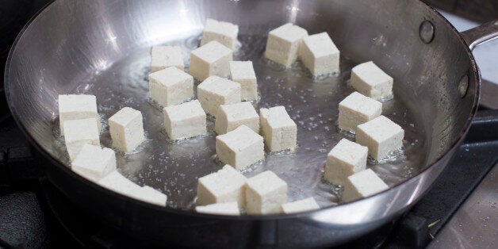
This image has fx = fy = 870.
A gripper closing on the tofu cube at column 222, row 187 needs an opening of about 1.8 centimeters.
Looking through the camera, the tofu cube at column 222, row 187 is about 47.8 centimeters away.
Looking through the camera, the cube of tofu at column 380, row 136 is about 52.4 centimeters away.
The real-world length of the tofu cube at column 222, row 187 comes to approximately 2.6 centimeters.
